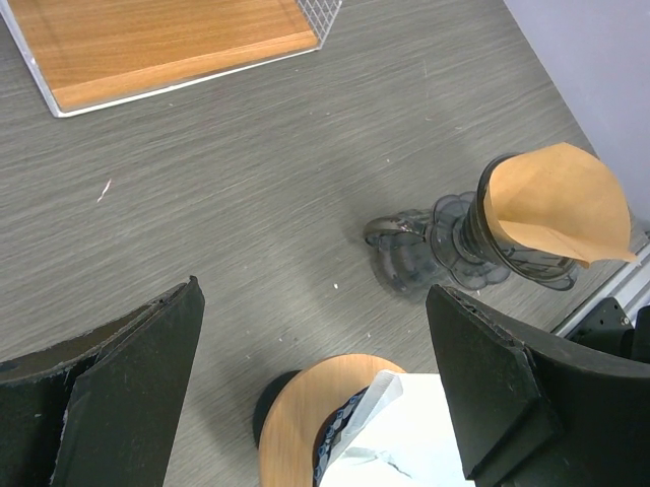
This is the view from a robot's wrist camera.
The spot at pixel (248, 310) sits 38.1 centimeters from the camera.
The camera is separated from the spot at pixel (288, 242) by 41.3 centimeters.
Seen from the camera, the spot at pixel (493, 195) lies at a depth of 28.1 centimeters.
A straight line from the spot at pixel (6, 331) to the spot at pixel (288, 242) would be 24.7 centimeters long.
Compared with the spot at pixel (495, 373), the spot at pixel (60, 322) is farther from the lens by 23.2 centimeters.
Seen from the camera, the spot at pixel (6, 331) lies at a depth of 31.1 centimeters.
